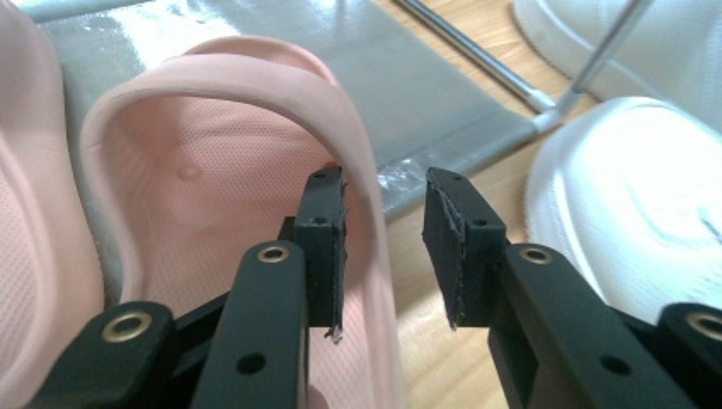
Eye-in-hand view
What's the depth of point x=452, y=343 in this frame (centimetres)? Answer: approximately 15.9 centimetres
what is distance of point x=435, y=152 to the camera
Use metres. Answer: approximately 0.219 metres
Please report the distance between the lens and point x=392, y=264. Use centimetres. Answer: approximately 17.7 centimetres
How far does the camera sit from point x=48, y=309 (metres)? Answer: approximately 0.118 metres
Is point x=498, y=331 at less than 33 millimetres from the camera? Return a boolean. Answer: false
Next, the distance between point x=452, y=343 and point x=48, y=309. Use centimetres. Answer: approximately 14.8 centimetres
